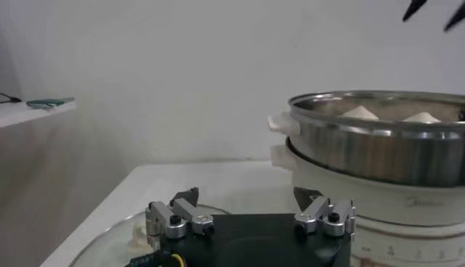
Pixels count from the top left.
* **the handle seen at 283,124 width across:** 4.7 cm
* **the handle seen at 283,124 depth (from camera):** 37.1 cm
